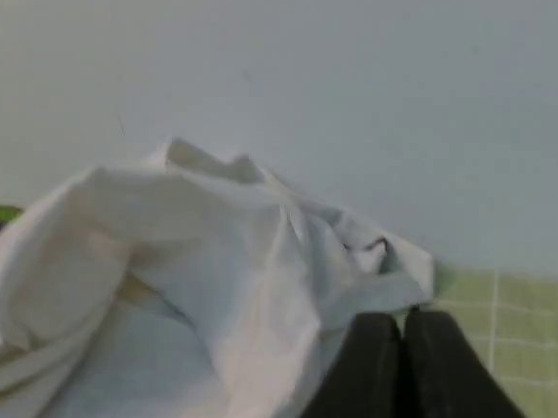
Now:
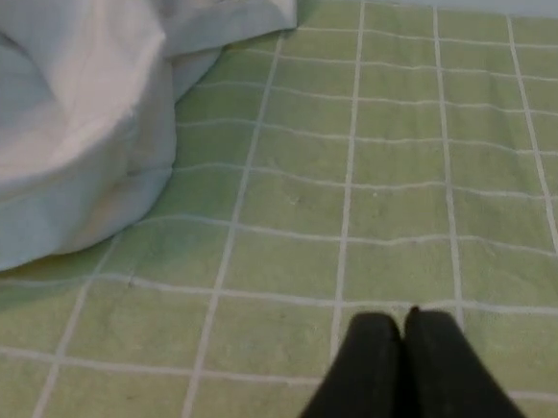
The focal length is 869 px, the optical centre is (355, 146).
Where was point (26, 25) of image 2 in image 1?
[195, 302]
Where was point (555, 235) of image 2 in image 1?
out of view
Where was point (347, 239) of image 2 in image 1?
out of view
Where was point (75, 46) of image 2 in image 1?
[236, 325]
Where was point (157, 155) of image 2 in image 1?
out of view
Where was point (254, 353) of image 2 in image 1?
out of view
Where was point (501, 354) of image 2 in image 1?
out of view
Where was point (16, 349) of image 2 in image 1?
out of view
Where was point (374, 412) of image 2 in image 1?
on the gripper
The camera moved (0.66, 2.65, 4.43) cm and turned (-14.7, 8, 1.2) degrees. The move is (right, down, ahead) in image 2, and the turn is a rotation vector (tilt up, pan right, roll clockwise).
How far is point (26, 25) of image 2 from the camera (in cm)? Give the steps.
Match in image 1: (195, 302)
Lens distortion: small
With the camera's turn undone = (195, 302) rotated by (14.7, -8, -1.2) degrees = (69, 83)
Shift in y = 83 - 25 = 58 px
Pixels from centre = 83 - 146 = -63 px
Depth = (focal length × move down - pixels from centre × move ahead) / shift = (869 × 2.65 - (-63) × 4.43) / 58 = (2302.85 - (-279.09)) / 58 = 2581.94 / 58 = 44.5 cm
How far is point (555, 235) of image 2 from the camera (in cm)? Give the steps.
Match in image 1: out of view, so can't triangulate
Estimated depth ≈ 41.9 cm
